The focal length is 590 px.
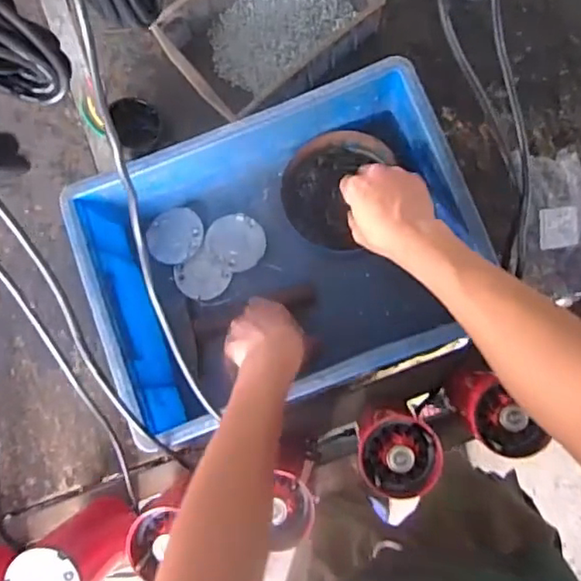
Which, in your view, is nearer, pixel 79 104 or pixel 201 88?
pixel 201 88

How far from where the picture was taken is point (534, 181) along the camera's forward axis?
71.6cm

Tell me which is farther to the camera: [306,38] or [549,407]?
[306,38]

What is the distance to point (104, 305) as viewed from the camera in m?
0.621

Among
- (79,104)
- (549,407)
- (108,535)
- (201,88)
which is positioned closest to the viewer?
(549,407)

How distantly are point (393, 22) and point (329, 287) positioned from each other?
0.360 m

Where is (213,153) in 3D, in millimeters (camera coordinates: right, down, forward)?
(-86, -152, 653)

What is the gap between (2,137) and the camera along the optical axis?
0.293 meters

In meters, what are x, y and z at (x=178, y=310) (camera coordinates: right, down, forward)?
(-0.140, 0.025, 0.733)

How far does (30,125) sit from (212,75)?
26.7 cm

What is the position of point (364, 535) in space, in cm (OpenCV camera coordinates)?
(8.9, 29.4, 70.2)

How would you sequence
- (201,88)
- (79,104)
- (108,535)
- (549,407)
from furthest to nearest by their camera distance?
(79,104), (201,88), (108,535), (549,407)

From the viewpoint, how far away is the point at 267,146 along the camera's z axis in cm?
68.2

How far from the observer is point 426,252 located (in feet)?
1.741

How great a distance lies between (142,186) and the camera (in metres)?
0.652

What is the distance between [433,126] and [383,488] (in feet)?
1.204

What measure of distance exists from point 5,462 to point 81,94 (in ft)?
1.649

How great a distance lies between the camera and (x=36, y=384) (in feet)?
2.552

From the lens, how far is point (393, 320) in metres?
0.721

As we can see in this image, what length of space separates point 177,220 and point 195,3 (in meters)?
0.282

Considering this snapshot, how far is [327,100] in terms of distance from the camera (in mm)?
636

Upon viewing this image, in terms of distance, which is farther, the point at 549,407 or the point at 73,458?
the point at 73,458

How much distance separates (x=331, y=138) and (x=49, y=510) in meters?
0.598
